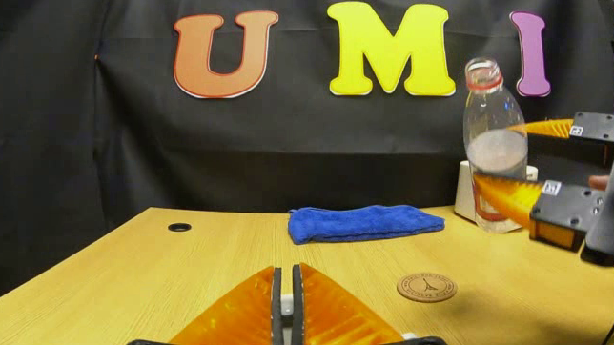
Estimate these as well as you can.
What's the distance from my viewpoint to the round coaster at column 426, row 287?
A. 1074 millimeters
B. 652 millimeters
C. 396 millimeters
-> C
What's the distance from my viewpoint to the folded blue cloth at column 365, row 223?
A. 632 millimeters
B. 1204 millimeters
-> A
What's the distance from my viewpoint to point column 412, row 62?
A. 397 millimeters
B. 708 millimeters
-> B
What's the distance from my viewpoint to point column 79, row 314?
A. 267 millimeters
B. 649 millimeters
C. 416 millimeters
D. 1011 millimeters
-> A
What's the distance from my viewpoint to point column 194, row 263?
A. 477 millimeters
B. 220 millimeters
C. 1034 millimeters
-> A
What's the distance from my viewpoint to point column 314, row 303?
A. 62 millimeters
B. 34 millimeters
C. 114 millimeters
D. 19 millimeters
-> C
